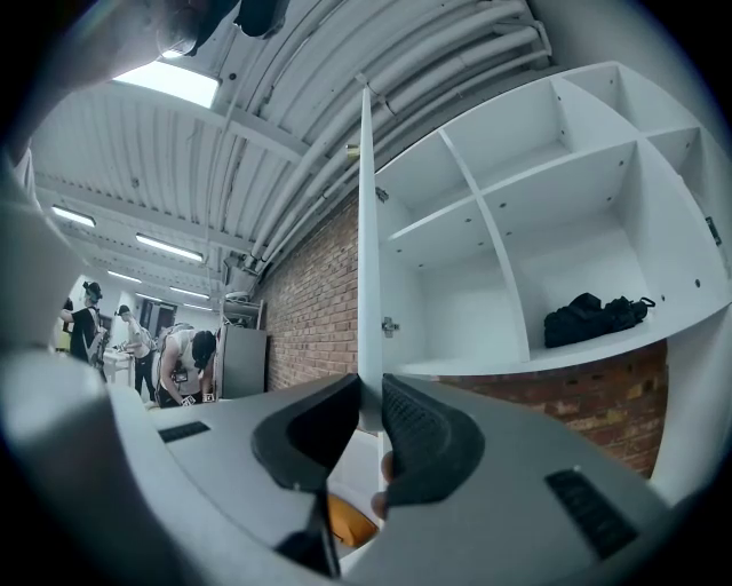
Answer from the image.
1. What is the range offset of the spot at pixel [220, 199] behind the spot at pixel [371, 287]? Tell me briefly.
Around 148.6 cm, I think.
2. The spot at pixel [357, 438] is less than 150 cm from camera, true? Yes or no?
Yes
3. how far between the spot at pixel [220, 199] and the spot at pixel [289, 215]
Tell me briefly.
roughly 116.0 cm
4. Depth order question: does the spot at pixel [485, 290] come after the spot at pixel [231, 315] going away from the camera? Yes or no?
No
